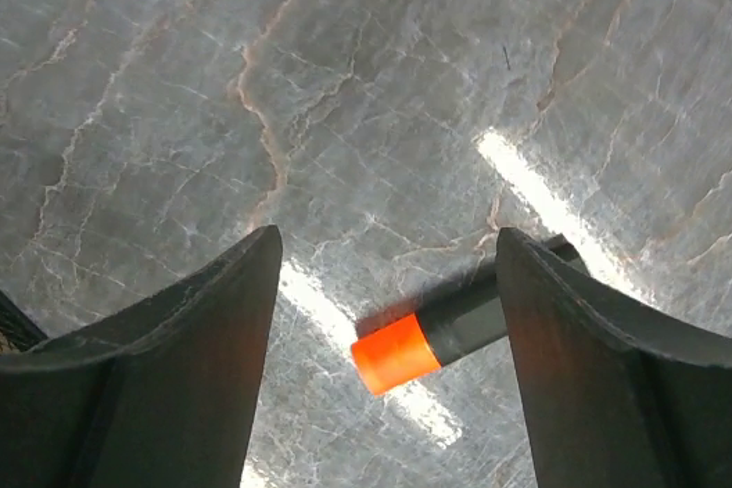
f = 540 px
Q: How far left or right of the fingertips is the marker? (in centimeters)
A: 2.8 right
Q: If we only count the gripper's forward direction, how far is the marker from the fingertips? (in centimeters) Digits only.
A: 1.4
